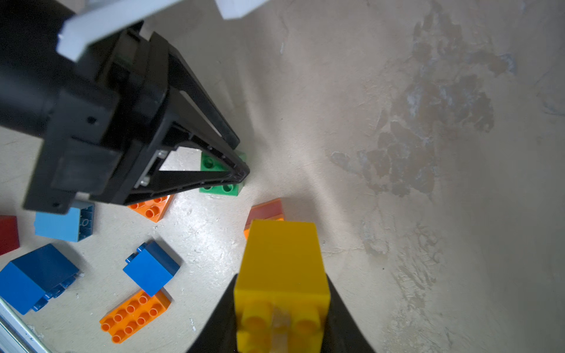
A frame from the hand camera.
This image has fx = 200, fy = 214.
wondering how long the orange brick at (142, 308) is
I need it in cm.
6.6 cm.

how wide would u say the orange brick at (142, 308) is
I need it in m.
0.031 m.

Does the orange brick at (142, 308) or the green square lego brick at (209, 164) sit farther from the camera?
The orange brick.

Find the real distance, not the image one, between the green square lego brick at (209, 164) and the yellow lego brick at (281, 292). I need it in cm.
12.3 cm.

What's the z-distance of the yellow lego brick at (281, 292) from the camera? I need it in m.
0.071 m.

